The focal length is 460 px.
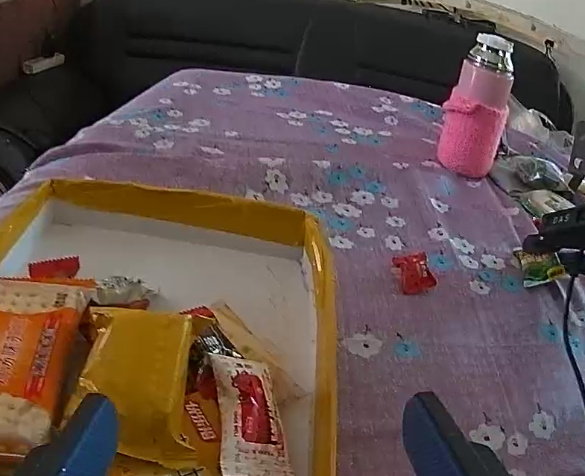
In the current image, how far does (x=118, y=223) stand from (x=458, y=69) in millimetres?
1505

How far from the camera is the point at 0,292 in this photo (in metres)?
0.227

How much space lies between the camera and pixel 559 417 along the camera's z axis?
271 millimetres

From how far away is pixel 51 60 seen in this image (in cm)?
140.7

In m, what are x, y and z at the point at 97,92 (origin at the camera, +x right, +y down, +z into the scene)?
(-0.690, -0.540, 1.501)

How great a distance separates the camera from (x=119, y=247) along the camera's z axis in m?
0.337

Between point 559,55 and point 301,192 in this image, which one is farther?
point 559,55

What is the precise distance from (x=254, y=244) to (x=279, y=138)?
0.245m

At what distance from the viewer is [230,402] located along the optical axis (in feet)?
0.707

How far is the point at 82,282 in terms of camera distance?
25.7 centimetres

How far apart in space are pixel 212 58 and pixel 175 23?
0.196 metres

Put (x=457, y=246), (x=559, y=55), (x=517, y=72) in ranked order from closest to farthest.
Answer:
1. (x=457, y=246)
2. (x=517, y=72)
3. (x=559, y=55)

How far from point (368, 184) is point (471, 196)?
137mm

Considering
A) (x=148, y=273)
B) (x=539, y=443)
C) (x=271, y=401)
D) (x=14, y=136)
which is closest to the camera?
(x=271, y=401)

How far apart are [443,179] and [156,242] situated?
357 mm

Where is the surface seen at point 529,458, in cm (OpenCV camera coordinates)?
(15.4, 13.5, 24.0)

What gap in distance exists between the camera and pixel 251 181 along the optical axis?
44.3cm

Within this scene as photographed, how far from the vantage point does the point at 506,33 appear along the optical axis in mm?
1582

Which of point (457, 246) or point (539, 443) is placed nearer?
point (539, 443)

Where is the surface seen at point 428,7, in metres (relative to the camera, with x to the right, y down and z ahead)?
(0.540, -0.907, 1.593)

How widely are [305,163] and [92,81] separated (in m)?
1.390

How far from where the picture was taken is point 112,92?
1546 mm

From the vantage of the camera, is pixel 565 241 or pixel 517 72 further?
pixel 517 72
